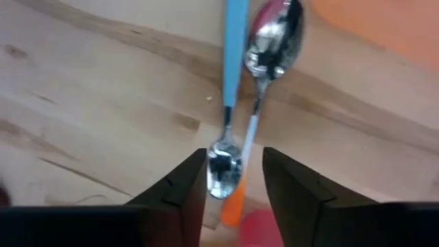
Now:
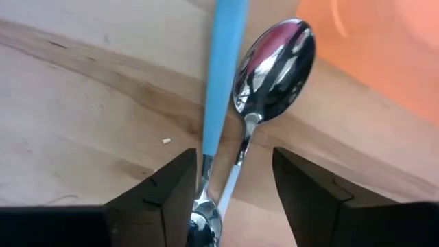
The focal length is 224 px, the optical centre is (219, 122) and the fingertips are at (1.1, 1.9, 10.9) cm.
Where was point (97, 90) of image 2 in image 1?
[161, 62]
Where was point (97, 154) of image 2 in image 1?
[161, 109]
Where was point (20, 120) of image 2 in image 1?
[113, 87]
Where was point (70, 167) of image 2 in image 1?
[143, 119]
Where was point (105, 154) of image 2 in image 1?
[166, 110]
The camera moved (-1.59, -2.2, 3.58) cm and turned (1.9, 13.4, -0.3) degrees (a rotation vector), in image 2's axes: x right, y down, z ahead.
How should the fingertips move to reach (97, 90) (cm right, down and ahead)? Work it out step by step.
Same point in image 1: (161, 62)
Lens distortion: small
Without the rotation = (161, 62) rotated by (-1.9, -13.4, 0.3) degrees = (101, 64)
Shift in y = 64 - 90 = -26 px
Pixels from centre = 64 - 122 = -58 px
Depth = (focal length · move down - pixels from centre · move ahead) / shift = (224 · (-2.2) - (-58) · 3.58) / (-26) = (-492.8 - (-207.64)) / (-26) = -285.16 / (-26) = 11.0 cm
Right of the camera = (x - centre x) · depth / focal length = (97 - 219) · 11.0 / 224 = -6.0 cm
Down from the camera = (y - centre y) · depth / focal length = (90 - 122) · 11.0 / 224 = -1.6 cm
Offset = (right, down, depth) - fingertips = (-6.0, -1.6, 11.0) - (1.1, 1.9, 10.9) = (-7.1, -3.5, 0.1) cm
Between the fingers? no
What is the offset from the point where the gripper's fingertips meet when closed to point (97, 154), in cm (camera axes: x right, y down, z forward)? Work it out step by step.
Same point in image 1: (161, 109)
Lens distortion: small
Without the rotation = (161, 109) rotated by (-1.9, -13.4, 0.3) degrees = (101, 115)
Shift in y = 115 - 154 = -39 px
Pixels from centre = 115 - 122 = -7 px
Depth = (focal length · move down - pixels from centre · move ahead) / shift = (224 · (-2.2) - (-7) · 3.58) / (-39) = (-492.8 - (-25.06)) / (-39) = -467.74 / (-39) = 12.0 cm
Right of the camera = (x - centre x) · depth / focal length = (97 - 219) · 12.0 / 224 = -6.5 cm
Down from the camera = (y - centre y) · depth / focal length = (154 - 122) · 12.0 / 224 = 1.7 cm
Offset = (right, down, depth) - fingertips = (-6.5, 1.7, 12.0) - (1.1, 1.9, 10.9) = (-7.6, -0.2, 1.1) cm
Between the fingers? no
